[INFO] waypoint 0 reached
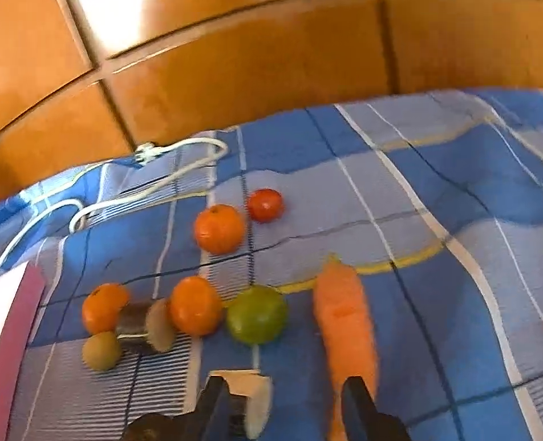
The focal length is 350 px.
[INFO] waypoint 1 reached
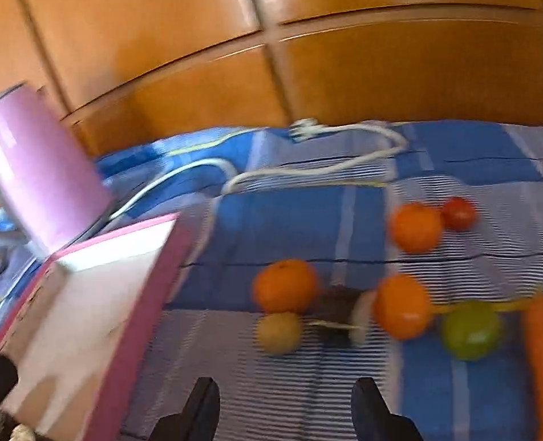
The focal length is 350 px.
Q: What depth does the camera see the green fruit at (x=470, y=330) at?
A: About 5.9 inches.
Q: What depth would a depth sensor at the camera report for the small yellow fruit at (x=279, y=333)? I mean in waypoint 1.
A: It's 7.5 inches away.
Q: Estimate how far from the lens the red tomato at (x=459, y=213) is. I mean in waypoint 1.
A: 9.4 inches or so.
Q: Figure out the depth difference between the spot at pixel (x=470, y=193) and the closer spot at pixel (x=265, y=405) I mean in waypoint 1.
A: Close to 4.3 inches.
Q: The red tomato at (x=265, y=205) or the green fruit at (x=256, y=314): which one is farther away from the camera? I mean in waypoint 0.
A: The red tomato, it's more distant.
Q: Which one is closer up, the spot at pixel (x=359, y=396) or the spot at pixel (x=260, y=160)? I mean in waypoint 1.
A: Looks like the spot at pixel (x=359, y=396).
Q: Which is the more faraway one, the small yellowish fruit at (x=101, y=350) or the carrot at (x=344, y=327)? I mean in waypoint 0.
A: That would be the small yellowish fruit.
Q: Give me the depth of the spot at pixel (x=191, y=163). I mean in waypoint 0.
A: I'd say 15.6 inches.
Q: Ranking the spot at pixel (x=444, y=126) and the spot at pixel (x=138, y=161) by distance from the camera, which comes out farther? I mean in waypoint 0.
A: The spot at pixel (x=138, y=161) is the farther one.
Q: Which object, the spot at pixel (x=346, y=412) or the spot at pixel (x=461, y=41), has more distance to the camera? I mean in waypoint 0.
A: Probably the spot at pixel (x=461, y=41).
